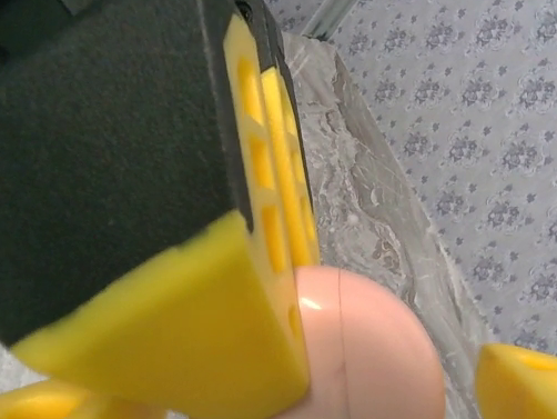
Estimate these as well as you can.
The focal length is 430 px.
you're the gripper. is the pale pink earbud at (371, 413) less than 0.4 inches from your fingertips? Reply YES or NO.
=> NO
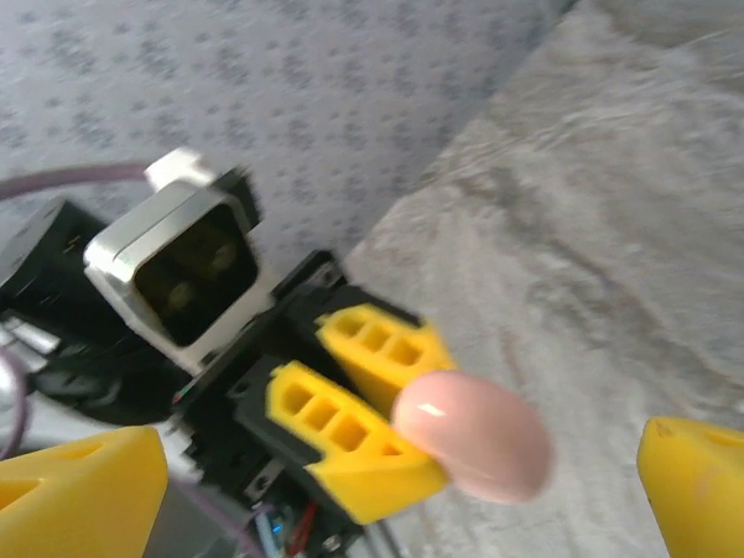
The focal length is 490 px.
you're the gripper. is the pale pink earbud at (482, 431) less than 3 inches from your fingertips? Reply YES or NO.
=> YES
